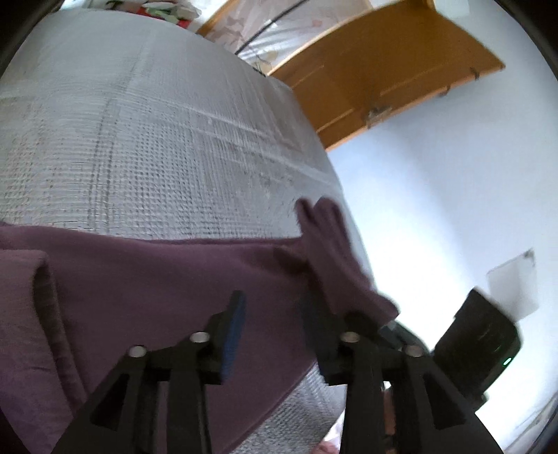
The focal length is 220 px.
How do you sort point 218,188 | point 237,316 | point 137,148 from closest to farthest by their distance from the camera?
point 237,316 < point 137,148 < point 218,188

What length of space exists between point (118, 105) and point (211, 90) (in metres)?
0.158

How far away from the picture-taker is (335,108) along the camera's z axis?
1089mm

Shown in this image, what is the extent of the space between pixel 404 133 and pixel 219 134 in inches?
49.76

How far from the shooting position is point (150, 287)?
11.3 cm

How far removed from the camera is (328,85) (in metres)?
1.113

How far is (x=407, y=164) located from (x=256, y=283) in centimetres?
125.8

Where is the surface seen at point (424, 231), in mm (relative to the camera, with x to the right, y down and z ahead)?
(828, -43, 1018)

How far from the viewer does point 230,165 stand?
230 millimetres

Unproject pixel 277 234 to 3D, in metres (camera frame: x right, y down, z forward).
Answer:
(0.000, -0.006, 0.250)

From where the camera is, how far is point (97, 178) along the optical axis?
0.113 meters

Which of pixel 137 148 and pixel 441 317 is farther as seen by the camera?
pixel 441 317

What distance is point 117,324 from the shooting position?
0.298 ft

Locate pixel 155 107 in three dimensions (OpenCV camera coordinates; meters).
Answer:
(-0.131, -0.141, 0.170)

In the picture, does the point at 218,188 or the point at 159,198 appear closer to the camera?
the point at 159,198

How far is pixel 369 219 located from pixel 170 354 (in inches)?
52.03

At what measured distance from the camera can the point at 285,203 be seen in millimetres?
287

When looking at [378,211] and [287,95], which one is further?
[378,211]

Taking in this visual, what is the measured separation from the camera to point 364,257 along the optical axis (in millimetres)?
459

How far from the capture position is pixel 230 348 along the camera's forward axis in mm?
80

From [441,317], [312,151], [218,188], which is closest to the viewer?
[218,188]

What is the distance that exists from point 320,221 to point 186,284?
97mm

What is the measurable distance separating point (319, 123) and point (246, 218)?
3.937 feet
